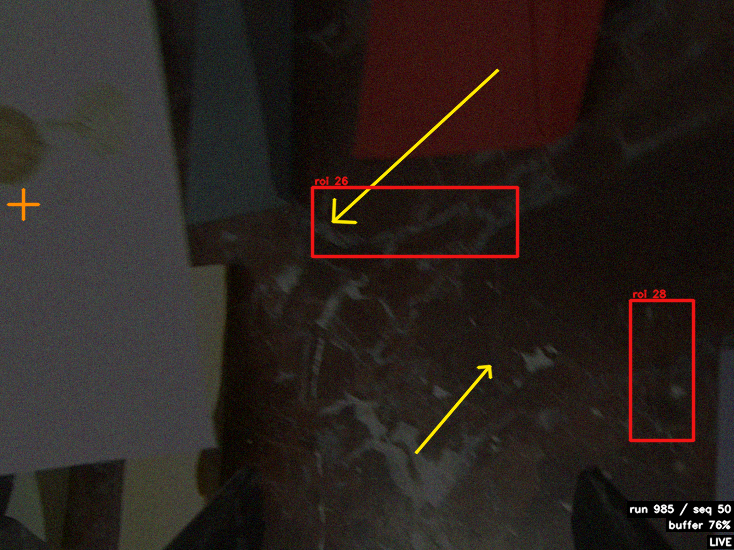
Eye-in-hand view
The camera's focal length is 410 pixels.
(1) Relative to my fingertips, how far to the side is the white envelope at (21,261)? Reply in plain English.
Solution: Close to 14.0 centimeters left.
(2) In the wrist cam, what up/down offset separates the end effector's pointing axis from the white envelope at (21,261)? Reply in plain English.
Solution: 2.0 centimeters up relative to the gripper axis.
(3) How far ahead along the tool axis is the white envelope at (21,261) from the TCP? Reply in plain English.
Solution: I'd say 6.5 centimeters.
